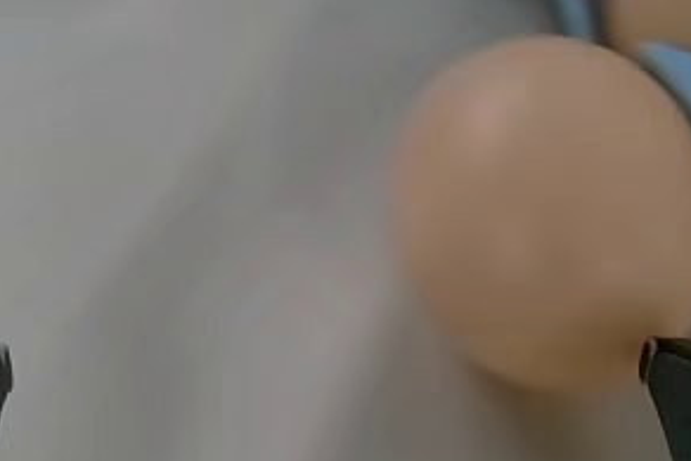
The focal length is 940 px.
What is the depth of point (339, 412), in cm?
13.1
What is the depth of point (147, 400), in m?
0.137
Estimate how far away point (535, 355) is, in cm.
11.0
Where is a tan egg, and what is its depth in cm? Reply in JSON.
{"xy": [552, 190], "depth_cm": 10.5}
